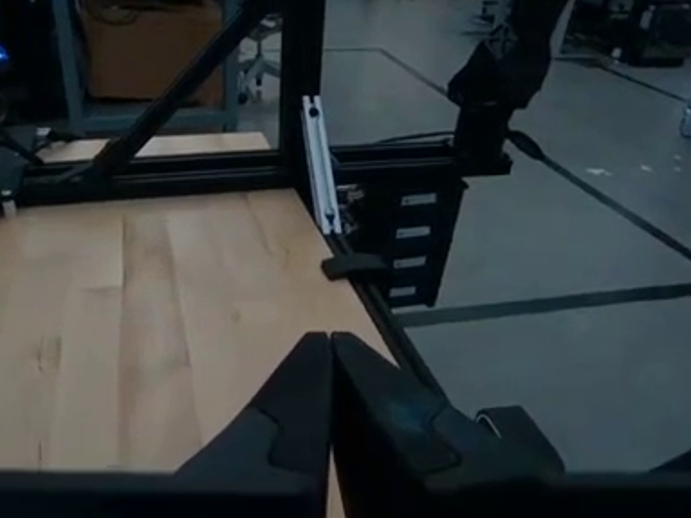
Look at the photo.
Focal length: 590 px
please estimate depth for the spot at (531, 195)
about 9.5 ft
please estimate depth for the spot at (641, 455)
about 5.1 ft
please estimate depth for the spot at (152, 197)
about 2.1 ft
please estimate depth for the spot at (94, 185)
about 2.1 ft
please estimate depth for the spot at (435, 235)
about 2.6 ft
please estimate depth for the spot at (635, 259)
about 8.0 ft
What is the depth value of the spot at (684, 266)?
about 7.9 ft
